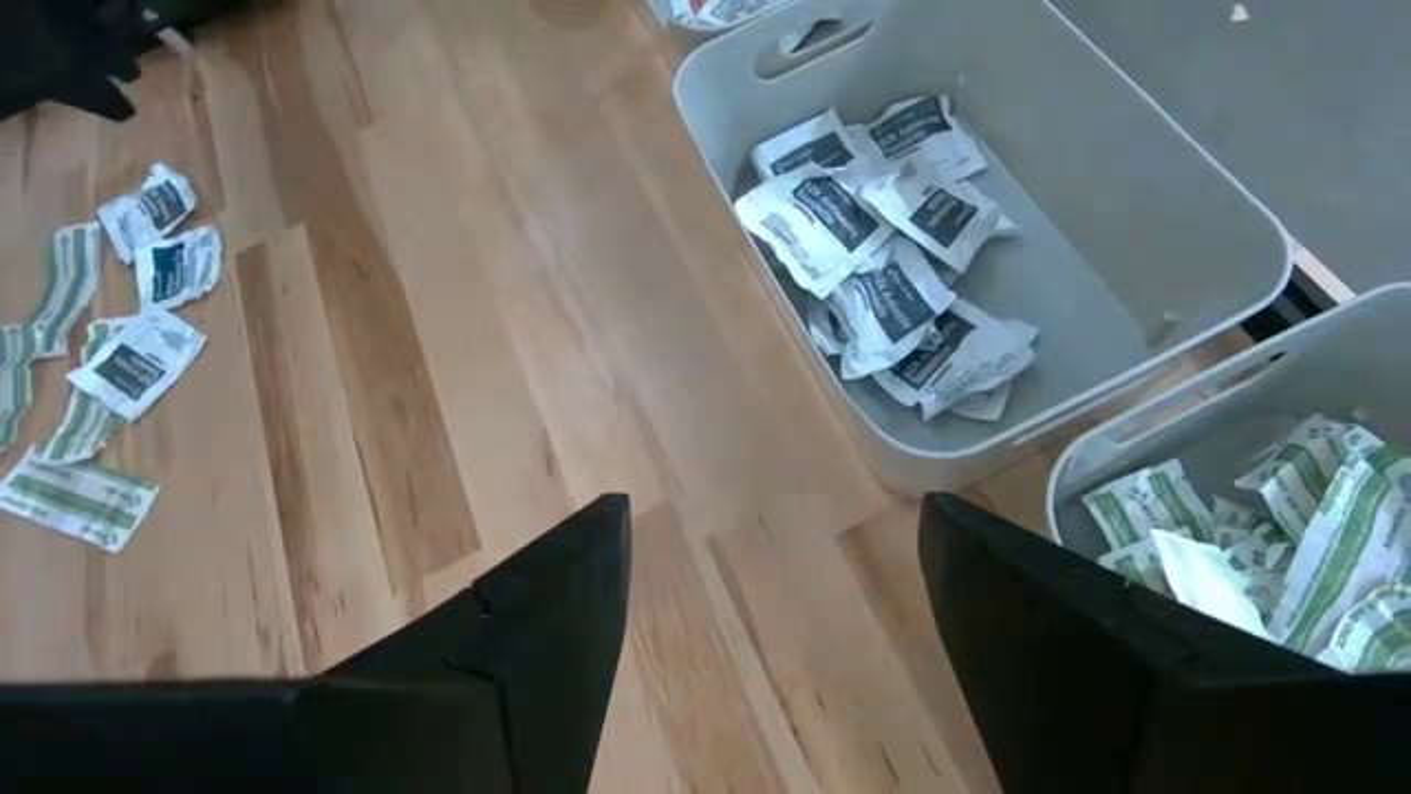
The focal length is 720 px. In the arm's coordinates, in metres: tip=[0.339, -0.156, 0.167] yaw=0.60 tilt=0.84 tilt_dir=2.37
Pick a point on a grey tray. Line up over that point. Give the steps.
Grey tray: pixel (1103, 265)
Where the gripper would land: (848, 652)
Offset right in the picture ≈ 0.114 m
Offset up in the picture ≈ 0.146 m
Picture right, in the arm's axes = (cos(yaw), sin(yaw)) = (cos(0.60), sin(0.60)) = (0.825, 0.565)
Picture up, in the arm's axes = (-sin(yaw), cos(yaw)) = (-0.565, 0.825)
Move = offset right · picture right + offset up · picture up = 0.114 · (0.825, 0.565) + 0.146 · (-0.565, 0.825) = (0.012, 0.185) m
New position = tip + move = (0.339, -0.156) + (0.012, 0.185) = (0.351, 0.029) m
Distance to move = √(0.012² + 0.185²) = 0.185 m
Lined up before moving (within 0.02 m)? 0.185 ≥ 0.02, so no
